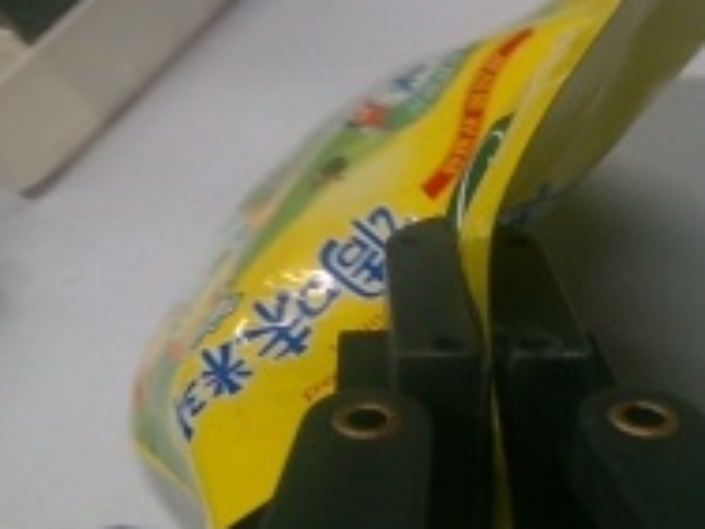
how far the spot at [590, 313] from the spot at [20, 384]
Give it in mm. 206
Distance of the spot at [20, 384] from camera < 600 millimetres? yes
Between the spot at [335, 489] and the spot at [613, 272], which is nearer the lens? spot at [335, 489]
